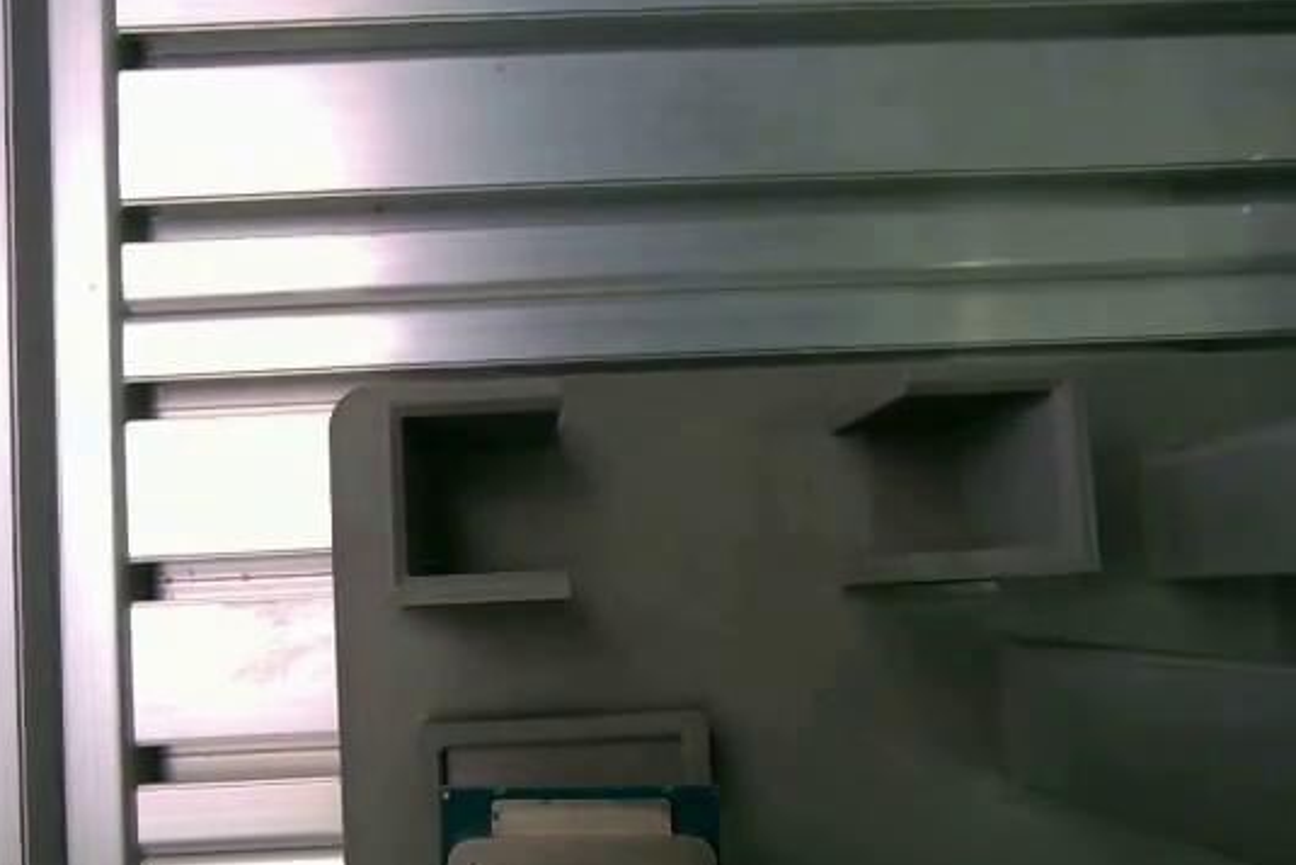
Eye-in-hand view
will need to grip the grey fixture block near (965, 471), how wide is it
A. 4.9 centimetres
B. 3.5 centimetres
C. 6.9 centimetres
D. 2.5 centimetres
B

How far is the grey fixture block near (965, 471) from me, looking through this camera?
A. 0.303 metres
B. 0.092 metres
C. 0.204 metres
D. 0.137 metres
C

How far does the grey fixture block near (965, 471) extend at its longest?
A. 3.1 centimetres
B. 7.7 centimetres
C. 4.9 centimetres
C

